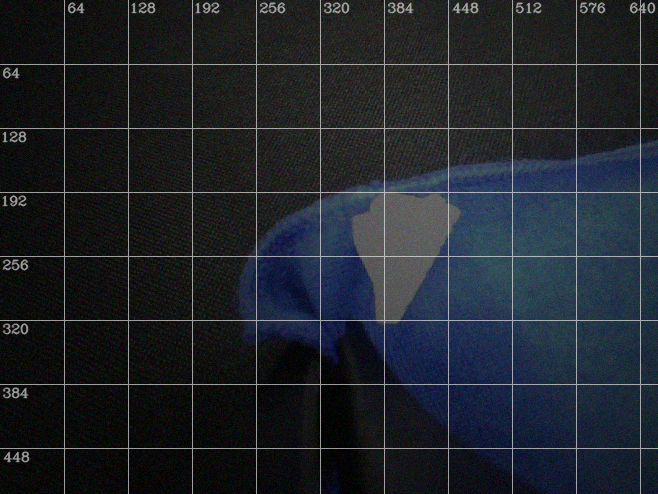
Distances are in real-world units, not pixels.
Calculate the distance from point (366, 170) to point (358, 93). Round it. 5 cm
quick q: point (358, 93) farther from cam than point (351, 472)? yes
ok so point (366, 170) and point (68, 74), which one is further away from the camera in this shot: point (68, 74)
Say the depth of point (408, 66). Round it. 26 cm
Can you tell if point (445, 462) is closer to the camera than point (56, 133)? yes
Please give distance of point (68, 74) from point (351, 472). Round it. 28 cm
